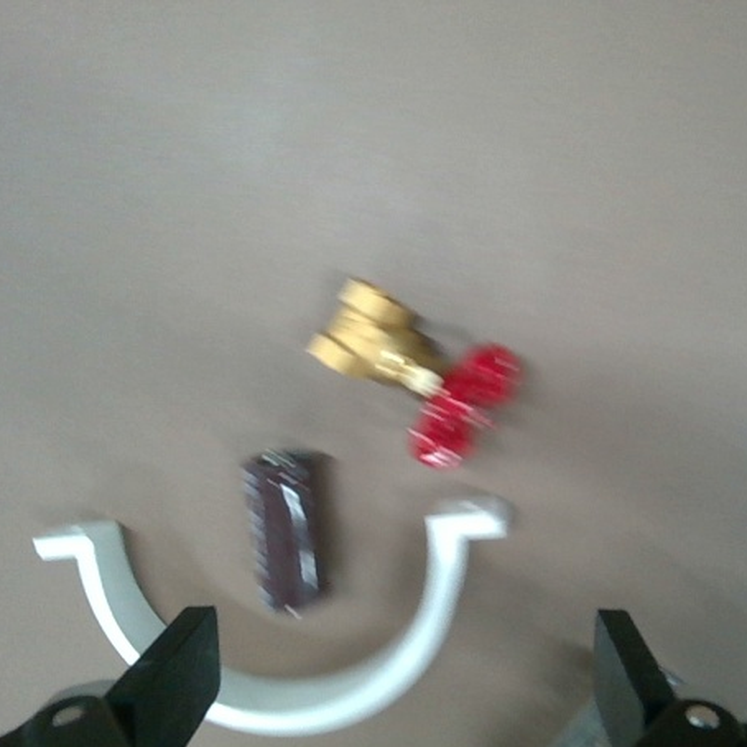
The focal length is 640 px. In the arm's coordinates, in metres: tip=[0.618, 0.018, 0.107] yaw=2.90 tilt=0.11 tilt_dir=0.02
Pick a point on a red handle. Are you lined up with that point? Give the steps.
Red handle: at (484, 377)
Spot straight below the gripper: (442, 536)
Error right in the picture ≈ 0.017 m
Error up in the picture ≈ 0.063 m
Picture right, in the arm's axes = (cos(yaw), sin(yaw)) = (cos(2.90), sin(2.90)) = (-0.971, 0.239)
Picture up, in the arm's axes = (-sin(yaw), cos(yaw)) = (-0.239, -0.971)
Move = error right × picture right + error up × picture up = 0.017 × (-0.971, 0.239) + 0.063 × (-0.239, -0.971) = (-0.032, -0.057) m
Goal = tip + move = (0.618, 0.018) + (-0.032, -0.057) = (0.586, -0.039) m
Distance to move = √((-0.032)² + (-0.057)²) = 0.065 m
Lined up (within 0.02 m)? 0.065 ≥ 0.02, so no
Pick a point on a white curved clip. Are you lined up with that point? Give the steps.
White curved clip: at (328, 691)
Spot straight below the gripper: (442, 536)
Error right in the picture ≈ -0.053 m
Error up in the picture ≈ -0.076 m
Picture right, in the arm's axes = (cos(yaw), sin(yaw)) = (cos(2.90), sin(2.90)) = (-0.971, 0.239)
Picture up, in the arm's axes = (-sin(yaw), cos(yaw)) = (-0.239, -0.971)
Move = error right × picture right + error up × picture up = -0.053 × (-0.971, 0.239) + (-0.076) × (-0.239, -0.971) = (0.070, 0.061) m
Goal = tip + move = (0.618, 0.018) + (0.070, 0.061) = (0.688, 0.079) m
Distance to move = √(0.070² + 0.061²) = 0.093 m
Lined up (within 0.02 m)? 0.093 ≥ 0.02, so no
